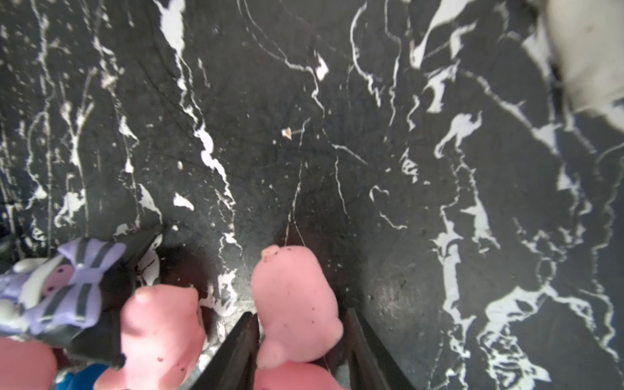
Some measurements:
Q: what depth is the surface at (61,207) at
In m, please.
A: Approx. 0.113 m.
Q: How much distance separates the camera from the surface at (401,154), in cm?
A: Approx. 9.8 cm.
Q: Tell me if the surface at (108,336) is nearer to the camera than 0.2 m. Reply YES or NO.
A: YES.
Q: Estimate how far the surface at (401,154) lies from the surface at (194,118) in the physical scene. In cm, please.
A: Approx. 9.8 cm.
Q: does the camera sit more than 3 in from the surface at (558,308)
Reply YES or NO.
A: YES.
